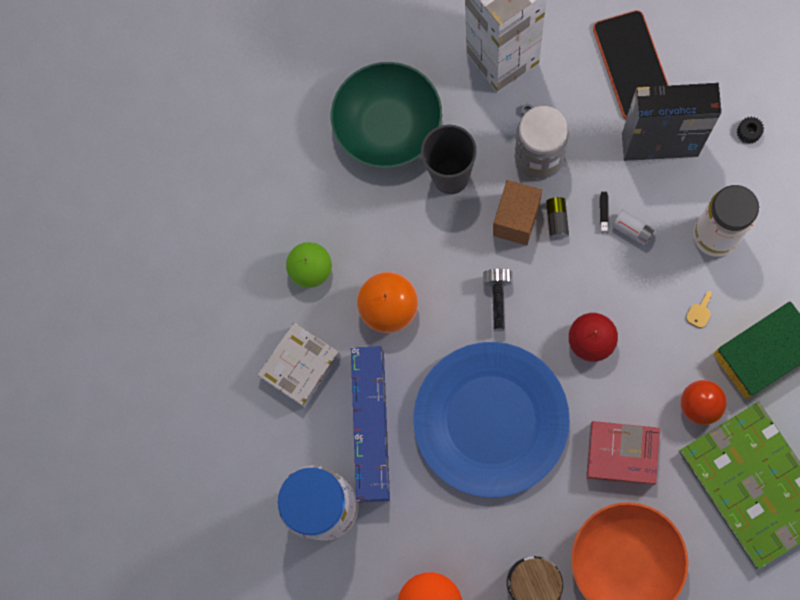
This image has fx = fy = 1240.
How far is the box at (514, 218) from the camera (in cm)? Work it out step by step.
Actual span ~ 7.4 cm
Edges: (508, 239), (524, 185)
Apparent span = sqrt((524 - 508)**2 + (239 - 185)**2) = 56 px
Distance = focal length * actual span / apparent span = 1240 * 7.4 / 56 = 163.9 cm
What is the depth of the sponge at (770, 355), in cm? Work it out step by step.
Actual span ~ 7.0 cm
Edges: (751, 326), (783, 374)
Apparent span = sqrt((783 - 751)**2 + (374 - 326)**2) = 58 px
Distance = focal length * actual span / apparent span = 1240 * 7.0 / 58 = 149.7 cm
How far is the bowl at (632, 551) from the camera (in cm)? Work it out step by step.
Actual span ~ 13.9 cm
Edges: (572, 551), (686, 551)
Apparent span = 686 - 572 = 114 px
Distance = focal length * actual span / apparent span = 1240 * 13.9 / 114 = 151.2 cm
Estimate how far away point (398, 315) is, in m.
1.57
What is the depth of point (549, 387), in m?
1.59
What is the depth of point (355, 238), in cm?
165.9
